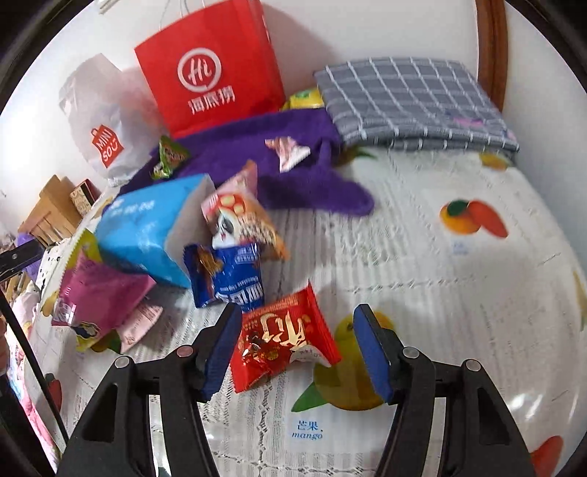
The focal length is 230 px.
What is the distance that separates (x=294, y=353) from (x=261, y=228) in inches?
3.06

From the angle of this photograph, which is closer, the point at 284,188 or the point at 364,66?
the point at 284,188

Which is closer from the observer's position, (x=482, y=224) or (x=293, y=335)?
(x=293, y=335)

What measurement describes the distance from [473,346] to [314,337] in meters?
0.107

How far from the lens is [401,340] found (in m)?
0.122

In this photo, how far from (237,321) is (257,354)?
0.082 feet

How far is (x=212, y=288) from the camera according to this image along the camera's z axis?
14.5 cm

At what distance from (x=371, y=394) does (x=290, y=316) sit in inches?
2.61

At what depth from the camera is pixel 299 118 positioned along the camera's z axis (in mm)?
317

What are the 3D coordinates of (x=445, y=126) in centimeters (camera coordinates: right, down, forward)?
(20.7, -17.3, 23.1)

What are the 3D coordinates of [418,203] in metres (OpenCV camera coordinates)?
(0.114, -0.044, 0.189)

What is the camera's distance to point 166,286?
0.183m

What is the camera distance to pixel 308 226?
0.196m

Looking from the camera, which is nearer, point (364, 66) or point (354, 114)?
point (354, 114)

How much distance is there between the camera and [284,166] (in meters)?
0.219

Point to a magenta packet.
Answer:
[95,301]

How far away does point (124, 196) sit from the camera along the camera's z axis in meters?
0.203

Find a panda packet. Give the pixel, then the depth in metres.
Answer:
(242, 220), 0.141 metres

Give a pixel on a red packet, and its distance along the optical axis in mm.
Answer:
[283, 345], 112 mm

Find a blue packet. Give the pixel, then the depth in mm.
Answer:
[235, 279], 135 mm

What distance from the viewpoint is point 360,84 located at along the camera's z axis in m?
0.297
